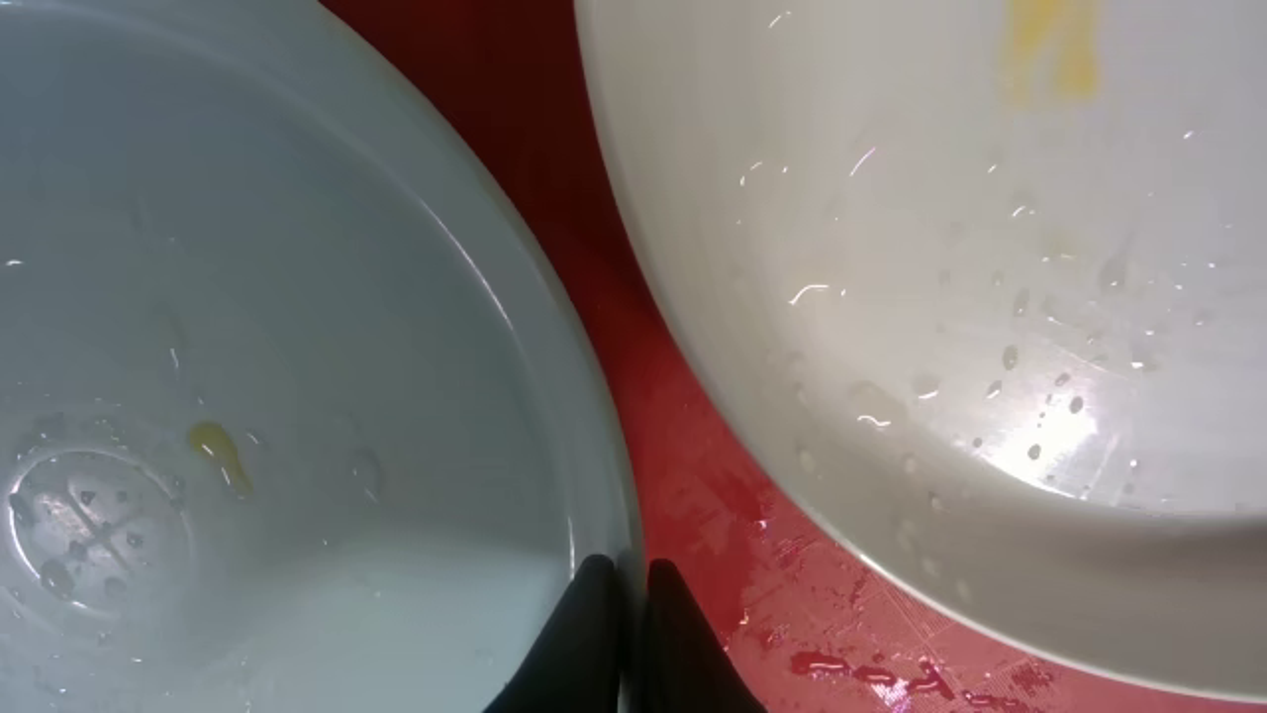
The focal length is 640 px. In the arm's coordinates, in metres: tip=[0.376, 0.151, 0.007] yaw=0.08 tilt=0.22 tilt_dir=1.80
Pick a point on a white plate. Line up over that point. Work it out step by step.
White plate: pixel (939, 185)
Spot straight below the gripper: (629, 552)
Error right in the picture ≈ 0.042 m
Error up in the picture ≈ 0.059 m
Picture right, in the arm's axes = (cos(yaw), sin(yaw)) = (cos(0.08), sin(0.08)) = (0.997, 0.080)
Picture up, in the arm's axes = (-sin(yaw), cos(yaw)) = (-0.080, 0.997)
Move = error right · picture right + error up · picture up = 0.042 · (0.997, 0.080) + 0.059 · (-0.080, 0.997) = (0.037, 0.062) m
New position = tip + move = (0.376, 0.151) + (0.037, 0.062) = (0.413, 0.213) m
Distance to move = √(0.037² + 0.062²) = 0.072 m
Lined up to begin with (within 0.02 m)? 0.072 ≥ 0.02, so no
